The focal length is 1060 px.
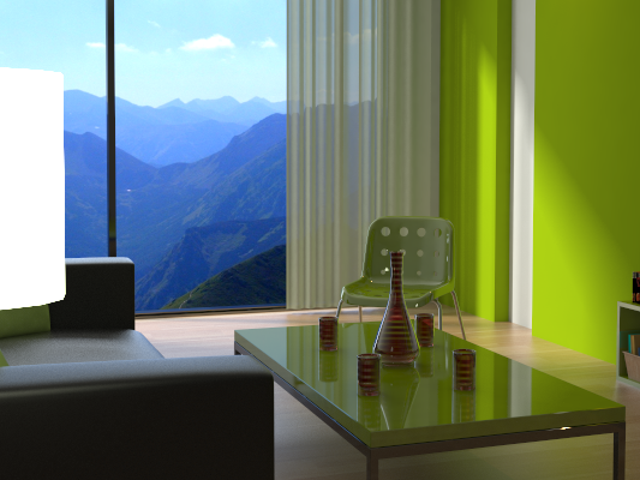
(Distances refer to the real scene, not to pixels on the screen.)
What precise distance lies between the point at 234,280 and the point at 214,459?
36.0 feet

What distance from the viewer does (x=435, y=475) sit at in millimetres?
3621

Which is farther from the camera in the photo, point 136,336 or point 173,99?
point 173,99

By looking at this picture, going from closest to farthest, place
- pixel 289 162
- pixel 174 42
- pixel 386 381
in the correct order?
pixel 386 381
pixel 289 162
pixel 174 42

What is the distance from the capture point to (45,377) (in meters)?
2.29

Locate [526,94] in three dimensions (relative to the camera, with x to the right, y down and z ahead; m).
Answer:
(1.26, -0.89, 6.39)

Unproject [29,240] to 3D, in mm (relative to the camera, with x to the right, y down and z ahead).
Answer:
(-483, 0, 1829)

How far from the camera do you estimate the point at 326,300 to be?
714cm

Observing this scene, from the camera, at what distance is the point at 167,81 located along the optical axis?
12966 mm

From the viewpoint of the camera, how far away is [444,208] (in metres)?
7.38

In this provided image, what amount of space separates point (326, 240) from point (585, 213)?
6.73 feet

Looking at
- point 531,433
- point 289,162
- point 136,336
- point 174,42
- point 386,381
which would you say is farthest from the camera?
point 174,42

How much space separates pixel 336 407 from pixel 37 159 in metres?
1.58

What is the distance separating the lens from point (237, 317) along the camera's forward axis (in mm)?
6958

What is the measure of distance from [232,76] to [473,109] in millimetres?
6594

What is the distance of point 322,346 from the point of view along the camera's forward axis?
4027 mm

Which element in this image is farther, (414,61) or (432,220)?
(414,61)

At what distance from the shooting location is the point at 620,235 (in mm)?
5279

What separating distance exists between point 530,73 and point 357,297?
216 centimetres

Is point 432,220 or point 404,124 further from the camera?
point 404,124

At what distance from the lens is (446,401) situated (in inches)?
127

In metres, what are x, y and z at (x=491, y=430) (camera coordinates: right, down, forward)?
(0.49, 0.54, 3.00)

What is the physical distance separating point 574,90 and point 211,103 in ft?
26.0
